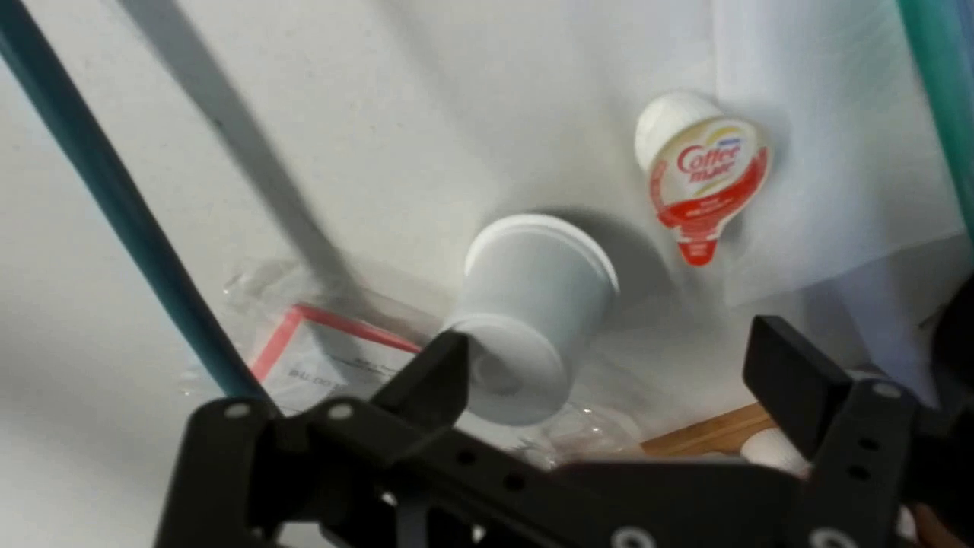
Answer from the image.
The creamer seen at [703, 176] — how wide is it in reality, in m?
About 0.037 metres across.

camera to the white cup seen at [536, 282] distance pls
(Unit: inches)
The white cup seen at [536, 282] sits about 6.2 inches away.

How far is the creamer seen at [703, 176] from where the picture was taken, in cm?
Around 15.2 centimetres.

